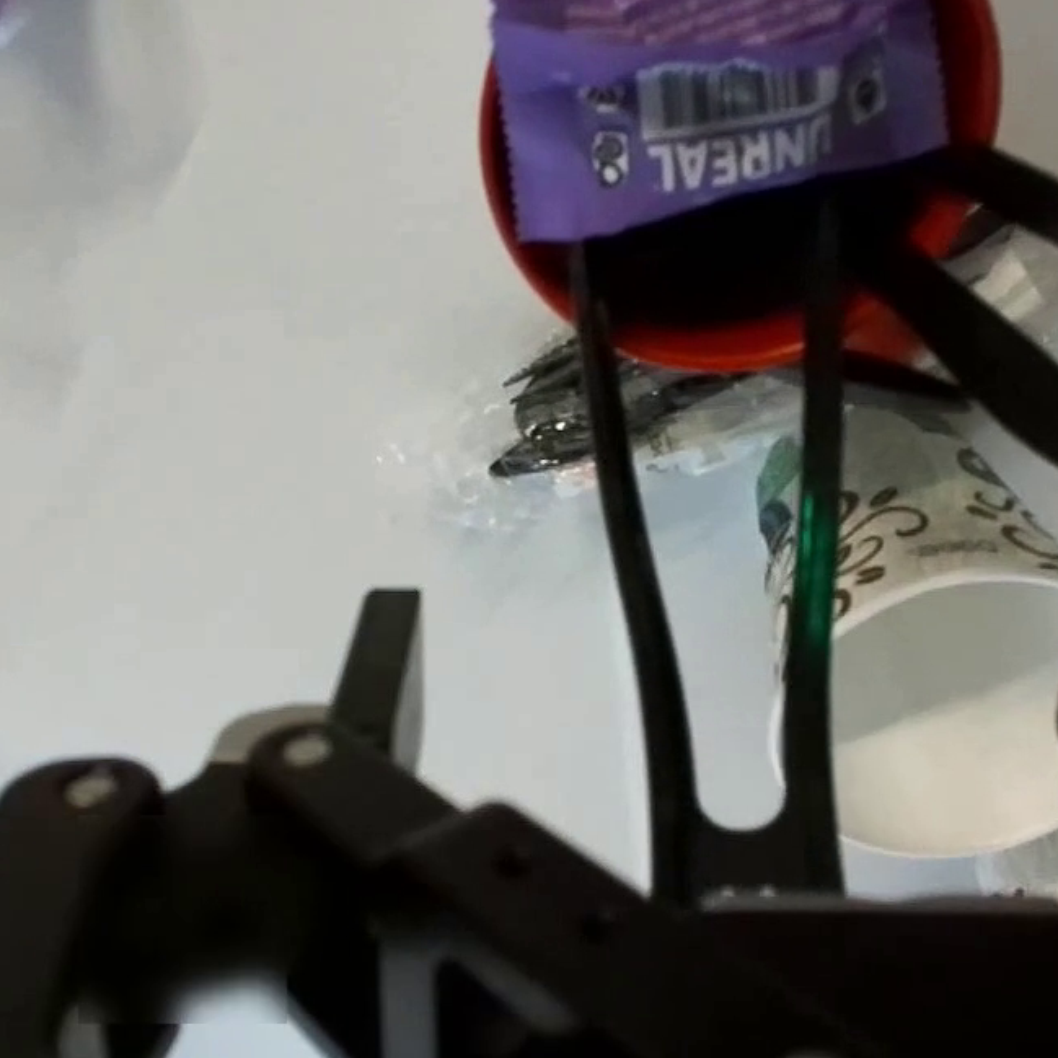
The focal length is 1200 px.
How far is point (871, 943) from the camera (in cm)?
9.2
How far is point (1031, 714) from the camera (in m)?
0.308
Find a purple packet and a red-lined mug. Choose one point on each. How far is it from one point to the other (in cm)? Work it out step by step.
Purple packet: pixel (719, 54), depth ≈ 18.6 cm
Red-lined mug: pixel (747, 344), depth ≈ 22.7 cm
Offset across the image ≈ 4.1 cm
Depth offset = 22.7 − 18.6 = 4.1 cm
Distance = √(offset across the image² + depth offset²) = √(4.1² + 4.1²) = 5.8 cm
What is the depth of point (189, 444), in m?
0.362
